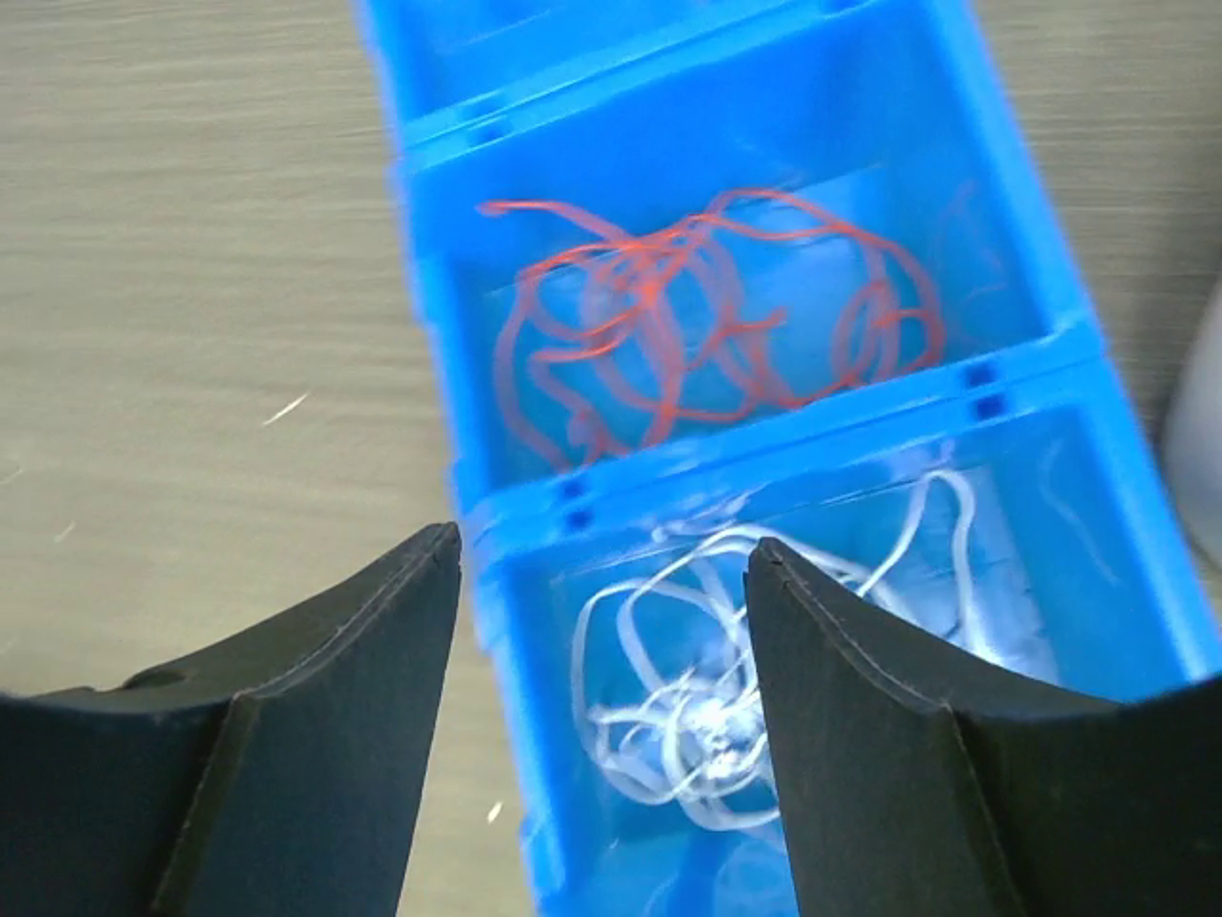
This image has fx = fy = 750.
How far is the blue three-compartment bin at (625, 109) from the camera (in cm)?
27.4
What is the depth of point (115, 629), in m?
0.416
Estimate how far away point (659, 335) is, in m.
0.366
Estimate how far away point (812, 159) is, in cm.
34.1
